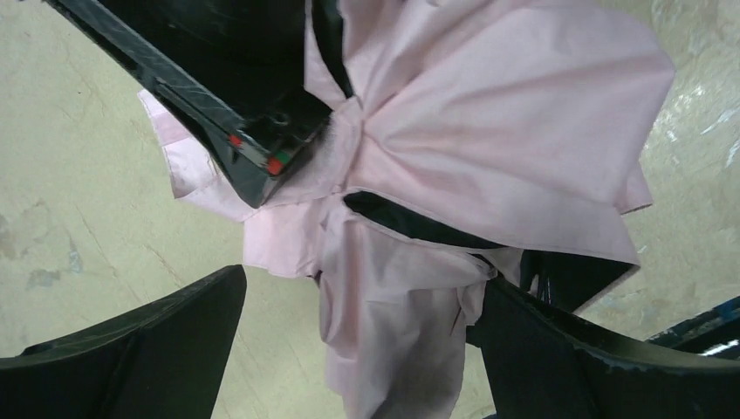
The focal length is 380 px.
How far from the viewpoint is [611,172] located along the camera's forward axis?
103 millimetres

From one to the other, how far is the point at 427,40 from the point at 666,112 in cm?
12.6

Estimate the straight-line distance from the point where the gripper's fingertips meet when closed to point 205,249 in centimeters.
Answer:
13.7

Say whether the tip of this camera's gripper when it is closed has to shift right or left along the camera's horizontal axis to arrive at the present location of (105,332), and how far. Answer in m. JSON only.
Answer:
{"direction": "left", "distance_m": 0.052}

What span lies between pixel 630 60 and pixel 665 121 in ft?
0.292

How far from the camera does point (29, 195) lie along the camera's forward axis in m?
0.265

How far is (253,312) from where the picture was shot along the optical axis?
24.6 centimetres

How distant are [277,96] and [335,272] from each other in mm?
63

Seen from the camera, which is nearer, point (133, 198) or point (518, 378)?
point (518, 378)

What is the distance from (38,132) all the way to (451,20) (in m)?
0.283

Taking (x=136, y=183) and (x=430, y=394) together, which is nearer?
(x=430, y=394)

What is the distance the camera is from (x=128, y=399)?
0.077 meters

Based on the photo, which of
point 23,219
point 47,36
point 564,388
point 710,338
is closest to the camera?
point 564,388

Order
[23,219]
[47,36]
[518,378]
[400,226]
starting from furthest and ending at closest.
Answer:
[23,219], [47,36], [400,226], [518,378]

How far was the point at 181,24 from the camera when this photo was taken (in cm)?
10.9

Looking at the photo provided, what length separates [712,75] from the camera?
0.510 ft

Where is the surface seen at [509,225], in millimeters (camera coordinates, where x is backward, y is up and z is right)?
(-103, -4, 37)

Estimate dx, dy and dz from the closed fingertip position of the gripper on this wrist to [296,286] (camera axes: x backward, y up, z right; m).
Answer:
(-0.084, -0.022, -0.041)

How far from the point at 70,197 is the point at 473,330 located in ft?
0.912

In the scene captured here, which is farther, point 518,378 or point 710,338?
point 710,338

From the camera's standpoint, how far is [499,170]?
10.7cm

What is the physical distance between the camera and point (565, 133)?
0.104 meters

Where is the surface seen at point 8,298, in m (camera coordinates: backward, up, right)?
(-0.301, -0.071, -0.296)

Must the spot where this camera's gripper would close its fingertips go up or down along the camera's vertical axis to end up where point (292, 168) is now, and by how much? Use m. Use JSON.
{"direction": "up", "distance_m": 0.042}

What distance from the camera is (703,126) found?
0.161 metres

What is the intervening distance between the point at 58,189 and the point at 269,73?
229 mm

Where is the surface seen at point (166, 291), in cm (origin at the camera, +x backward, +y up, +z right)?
(-25.9, -5.6, -14.4)
